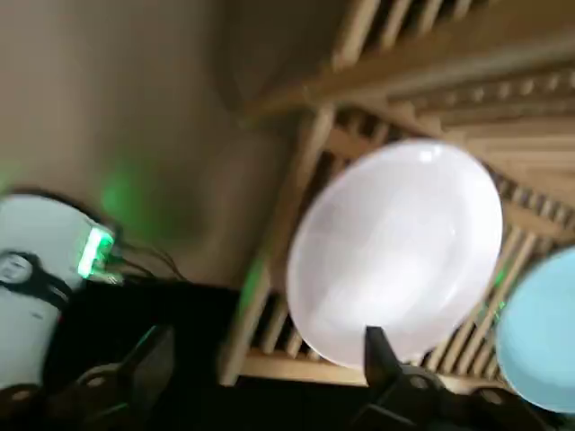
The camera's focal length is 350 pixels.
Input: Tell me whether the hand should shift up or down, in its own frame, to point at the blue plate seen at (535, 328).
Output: down
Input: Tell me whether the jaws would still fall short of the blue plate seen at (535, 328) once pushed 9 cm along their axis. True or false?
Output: true
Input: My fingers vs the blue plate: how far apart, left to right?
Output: right 25.6 cm
